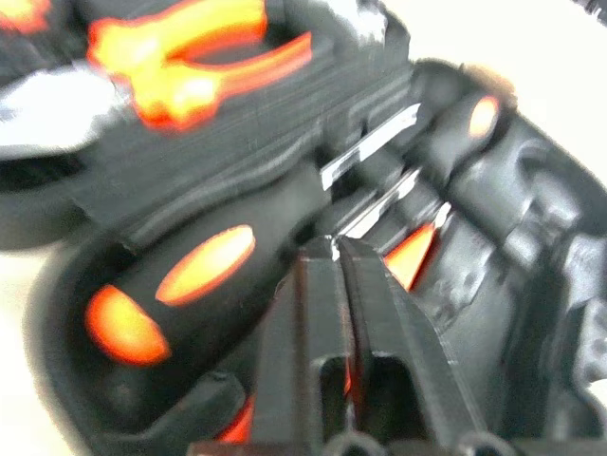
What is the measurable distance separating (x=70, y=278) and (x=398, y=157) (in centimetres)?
13.0

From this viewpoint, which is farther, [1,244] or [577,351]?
[577,351]

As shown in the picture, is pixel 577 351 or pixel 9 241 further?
pixel 577 351

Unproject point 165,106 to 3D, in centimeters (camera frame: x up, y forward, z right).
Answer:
(4.0, 12.1, -4.5)

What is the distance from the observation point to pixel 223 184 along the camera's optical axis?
11.8cm

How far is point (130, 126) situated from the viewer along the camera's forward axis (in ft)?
0.364

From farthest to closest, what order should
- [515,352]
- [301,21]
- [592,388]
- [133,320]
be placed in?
[301,21] > [515,352] > [592,388] > [133,320]

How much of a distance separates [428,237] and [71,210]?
11.6 centimetres

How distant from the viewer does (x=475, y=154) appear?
0.188m

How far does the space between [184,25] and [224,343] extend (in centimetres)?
12.0

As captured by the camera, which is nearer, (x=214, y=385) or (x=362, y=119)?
(x=214, y=385)

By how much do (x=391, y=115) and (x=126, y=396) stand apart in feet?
0.517

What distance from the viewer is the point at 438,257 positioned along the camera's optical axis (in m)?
0.136

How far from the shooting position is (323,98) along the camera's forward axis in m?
0.155

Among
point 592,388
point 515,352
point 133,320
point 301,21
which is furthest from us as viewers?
point 301,21

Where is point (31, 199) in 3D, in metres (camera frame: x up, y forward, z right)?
(0.008, 0.091, -0.067)

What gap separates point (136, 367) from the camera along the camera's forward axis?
0.098 metres

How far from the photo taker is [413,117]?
0.191m

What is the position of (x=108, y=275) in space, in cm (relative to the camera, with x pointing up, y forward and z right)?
(-1.2, 10.0, -5.3)

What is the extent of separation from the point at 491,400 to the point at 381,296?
0.098 m

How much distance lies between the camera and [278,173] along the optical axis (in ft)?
0.434

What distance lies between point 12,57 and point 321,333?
4.58 inches

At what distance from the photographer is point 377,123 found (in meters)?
0.172
